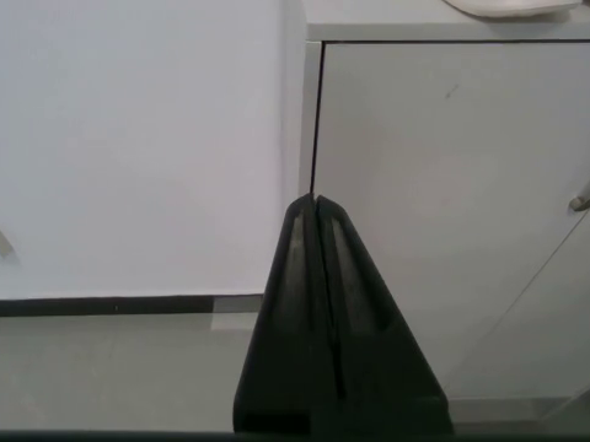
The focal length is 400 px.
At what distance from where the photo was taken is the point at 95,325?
0.831 metres

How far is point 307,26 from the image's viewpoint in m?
0.209

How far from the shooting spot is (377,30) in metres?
0.213

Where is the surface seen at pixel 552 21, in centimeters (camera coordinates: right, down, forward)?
(13.9, -10.8, 22.2)

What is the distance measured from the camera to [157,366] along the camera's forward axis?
2.587ft

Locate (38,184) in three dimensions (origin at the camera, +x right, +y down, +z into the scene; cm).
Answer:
(-39.5, -5.5, 60.0)

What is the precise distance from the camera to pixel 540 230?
34.9 cm

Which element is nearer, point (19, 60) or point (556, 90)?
point (556, 90)

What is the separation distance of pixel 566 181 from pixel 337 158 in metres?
0.181

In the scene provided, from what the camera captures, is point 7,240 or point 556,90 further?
point 7,240

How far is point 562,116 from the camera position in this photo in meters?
0.266

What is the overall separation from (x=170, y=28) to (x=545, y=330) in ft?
1.891

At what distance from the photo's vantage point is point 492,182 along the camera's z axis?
0.991 feet

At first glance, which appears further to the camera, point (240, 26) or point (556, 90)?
point (240, 26)

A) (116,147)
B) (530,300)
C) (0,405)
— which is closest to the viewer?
(530,300)

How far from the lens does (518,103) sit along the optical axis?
25.6 cm

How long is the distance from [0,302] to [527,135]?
95.1 cm

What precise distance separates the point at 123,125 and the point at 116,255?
0.284m

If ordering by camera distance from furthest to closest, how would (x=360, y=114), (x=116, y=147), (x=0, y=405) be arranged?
(x=0, y=405)
(x=116, y=147)
(x=360, y=114)

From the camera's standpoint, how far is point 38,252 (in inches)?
27.71

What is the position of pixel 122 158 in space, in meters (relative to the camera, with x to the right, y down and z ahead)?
(-0.254, -0.090, 0.579)
